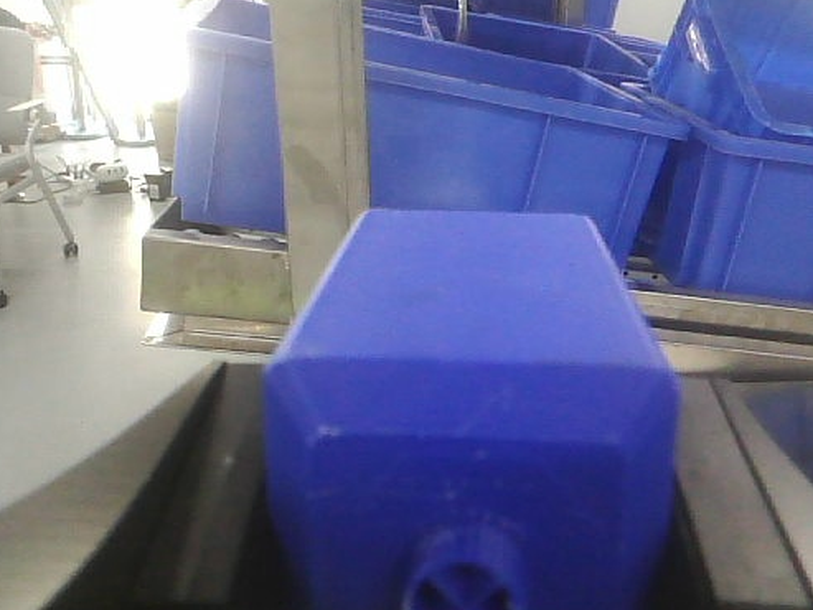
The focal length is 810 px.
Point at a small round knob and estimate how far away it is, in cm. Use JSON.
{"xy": [465, 599], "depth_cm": 7.9}
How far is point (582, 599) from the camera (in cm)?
8.3
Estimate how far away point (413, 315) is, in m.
0.090
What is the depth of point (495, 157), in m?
0.739
